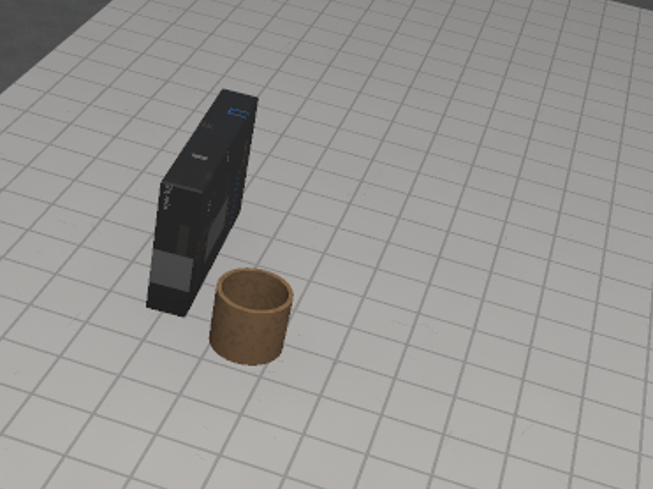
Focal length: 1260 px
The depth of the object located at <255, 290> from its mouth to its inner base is 2.5 centimeters.
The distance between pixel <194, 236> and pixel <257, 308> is 4.6 centimeters.
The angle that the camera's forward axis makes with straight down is 58°.
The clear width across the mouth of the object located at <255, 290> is 2.8 centimeters.
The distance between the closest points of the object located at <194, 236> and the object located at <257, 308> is 1.3 centimeters.
